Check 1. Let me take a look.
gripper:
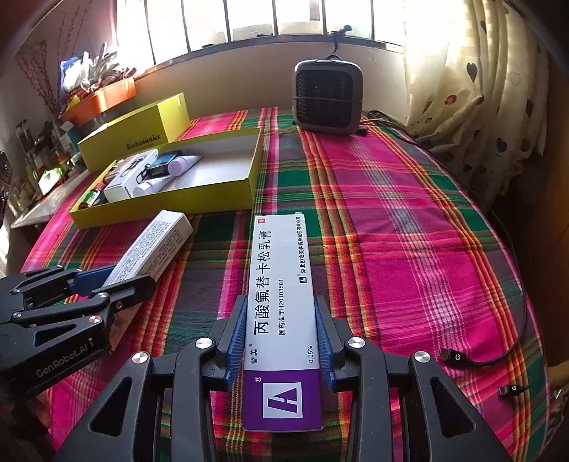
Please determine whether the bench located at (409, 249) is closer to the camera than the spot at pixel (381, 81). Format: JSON {"estimate": true}
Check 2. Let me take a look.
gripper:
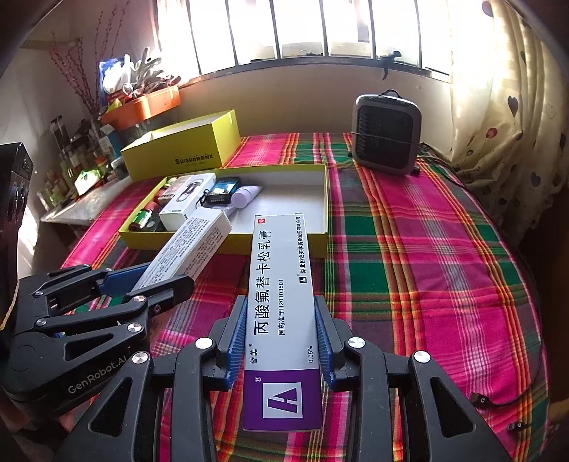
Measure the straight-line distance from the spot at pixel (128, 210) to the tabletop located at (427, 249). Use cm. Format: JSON {"estimate_cm": 49.2}
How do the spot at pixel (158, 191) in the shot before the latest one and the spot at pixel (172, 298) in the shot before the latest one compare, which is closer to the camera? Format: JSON {"estimate": "spot at pixel (172, 298) in the shot before the latest one"}
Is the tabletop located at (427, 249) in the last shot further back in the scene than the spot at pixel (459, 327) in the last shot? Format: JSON {"estimate": true}
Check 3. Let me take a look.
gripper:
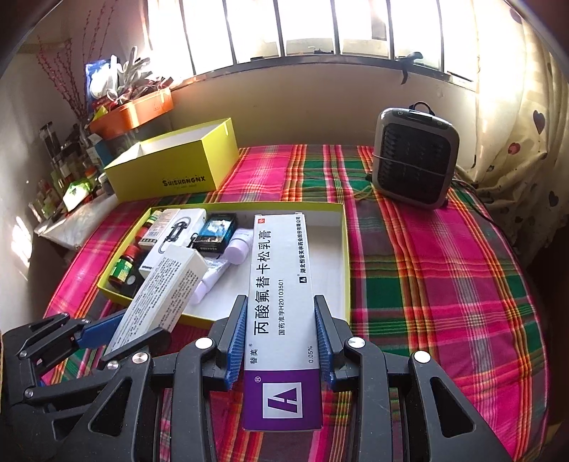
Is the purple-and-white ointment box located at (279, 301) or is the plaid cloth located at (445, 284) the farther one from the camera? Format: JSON {"estimate": "plaid cloth"}
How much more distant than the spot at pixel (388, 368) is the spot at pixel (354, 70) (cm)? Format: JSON {"estimate_cm": 32.1}
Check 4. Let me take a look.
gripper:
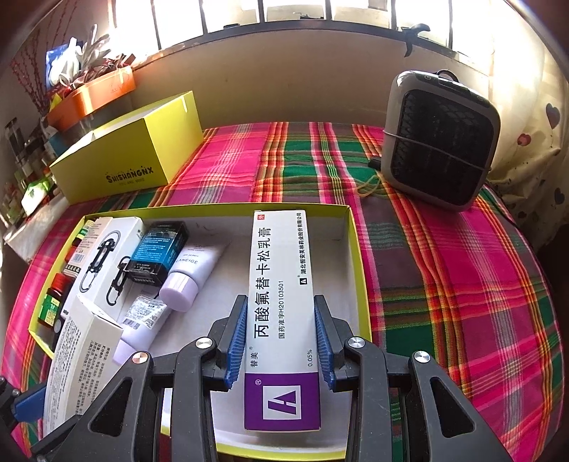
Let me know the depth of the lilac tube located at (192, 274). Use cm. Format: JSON {"estimate_cm": 13.1}
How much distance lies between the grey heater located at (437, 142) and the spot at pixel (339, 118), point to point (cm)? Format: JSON {"estimate_cm": 32.6}
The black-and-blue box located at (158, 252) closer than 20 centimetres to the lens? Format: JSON {"estimate": true}
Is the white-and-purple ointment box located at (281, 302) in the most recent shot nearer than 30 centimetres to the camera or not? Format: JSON {"estimate": true}
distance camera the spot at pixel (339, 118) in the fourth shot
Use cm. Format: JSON {"estimate_cm": 41.5}
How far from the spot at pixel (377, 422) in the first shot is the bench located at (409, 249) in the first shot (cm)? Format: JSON {"estimate_cm": 15.4}
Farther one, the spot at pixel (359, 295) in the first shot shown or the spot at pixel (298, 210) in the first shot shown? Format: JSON {"estimate": "spot at pixel (298, 210) in the first shot shown"}
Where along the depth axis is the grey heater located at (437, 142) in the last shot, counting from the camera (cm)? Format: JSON {"estimate_cm": 14.7}
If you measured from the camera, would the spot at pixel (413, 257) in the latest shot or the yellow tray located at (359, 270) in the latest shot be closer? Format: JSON {"estimate": "yellow tray located at (359, 270) in the latest shot"}
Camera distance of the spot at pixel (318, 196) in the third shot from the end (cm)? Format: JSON {"estimate_cm": 29.5}
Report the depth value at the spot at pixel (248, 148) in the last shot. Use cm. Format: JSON {"estimate_cm": 29.2}
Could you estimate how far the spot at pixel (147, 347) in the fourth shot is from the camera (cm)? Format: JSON {"estimate_cm": 11.0}
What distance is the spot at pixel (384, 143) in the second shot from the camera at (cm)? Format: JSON {"estimate_cm": 30.2}
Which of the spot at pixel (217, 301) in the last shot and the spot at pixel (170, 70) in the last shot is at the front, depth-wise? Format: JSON {"estimate": "spot at pixel (217, 301) in the last shot"}
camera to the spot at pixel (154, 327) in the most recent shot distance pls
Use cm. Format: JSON {"estimate_cm": 11.6}
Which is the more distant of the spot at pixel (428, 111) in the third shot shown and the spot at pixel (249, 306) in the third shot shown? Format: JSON {"estimate": "spot at pixel (428, 111) in the third shot shown"}
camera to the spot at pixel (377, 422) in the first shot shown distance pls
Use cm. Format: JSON {"estimate_cm": 4.1}
